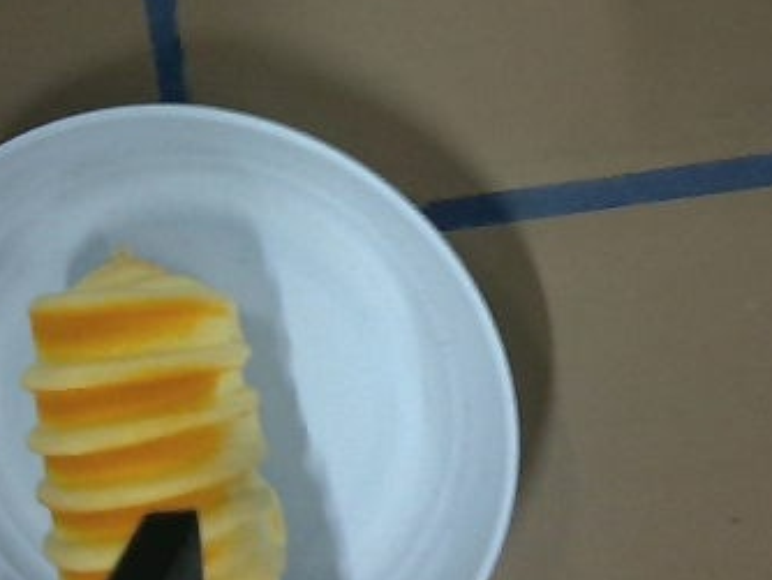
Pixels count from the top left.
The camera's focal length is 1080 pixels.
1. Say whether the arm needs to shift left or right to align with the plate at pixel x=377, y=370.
left
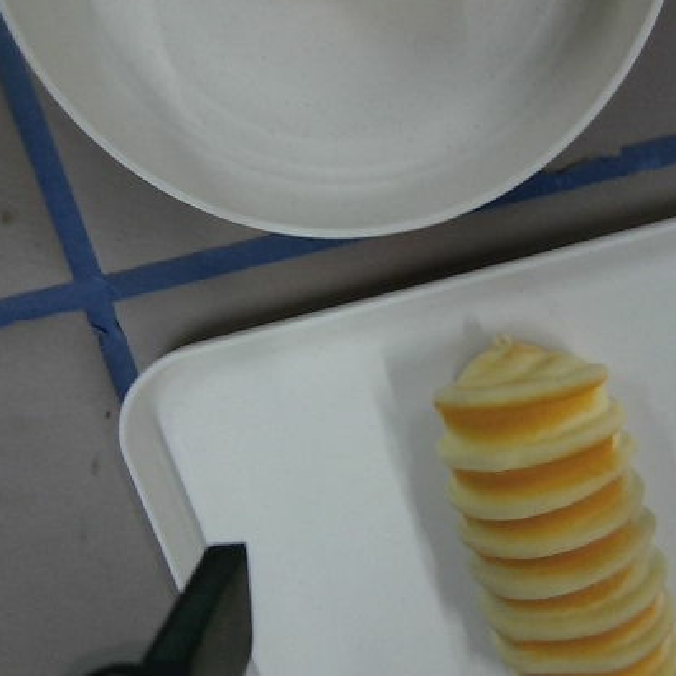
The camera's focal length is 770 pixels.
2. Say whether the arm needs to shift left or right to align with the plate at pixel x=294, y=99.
left
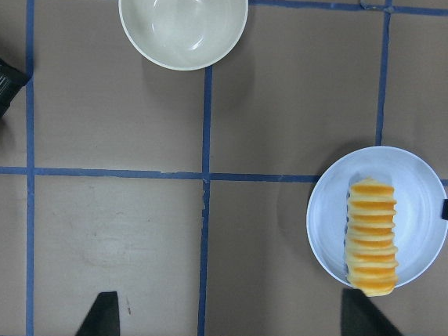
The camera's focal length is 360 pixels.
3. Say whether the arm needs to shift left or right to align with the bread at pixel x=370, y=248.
right
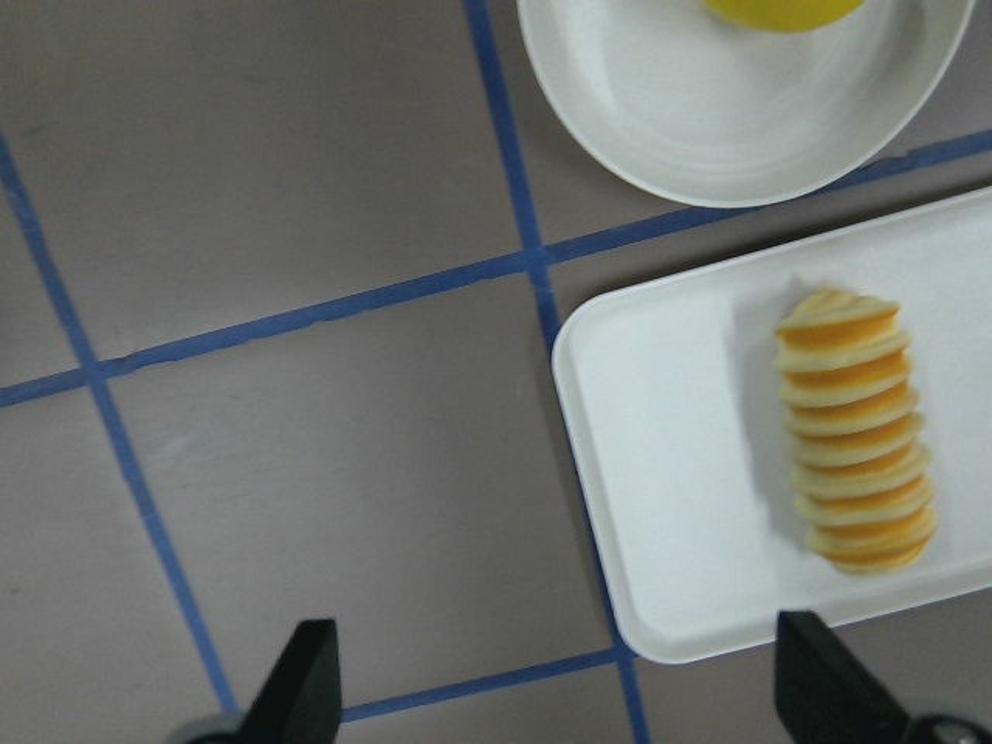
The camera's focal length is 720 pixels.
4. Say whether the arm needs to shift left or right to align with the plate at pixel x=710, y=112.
right
